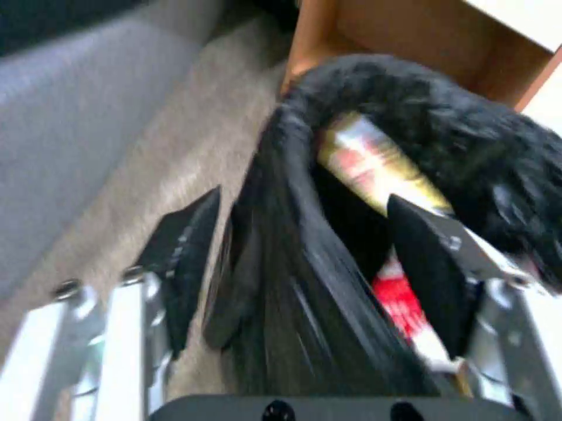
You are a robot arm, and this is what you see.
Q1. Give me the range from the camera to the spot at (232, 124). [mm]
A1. About 578 mm from the camera.

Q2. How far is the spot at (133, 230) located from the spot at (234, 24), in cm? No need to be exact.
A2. Around 57 cm, point to point.

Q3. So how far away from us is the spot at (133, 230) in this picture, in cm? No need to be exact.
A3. Maybe 40 cm.

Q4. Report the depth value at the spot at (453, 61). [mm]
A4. 732 mm from the camera.

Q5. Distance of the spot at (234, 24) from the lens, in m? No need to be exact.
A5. Maybe 0.79 m.

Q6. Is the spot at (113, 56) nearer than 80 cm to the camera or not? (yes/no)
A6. Yes

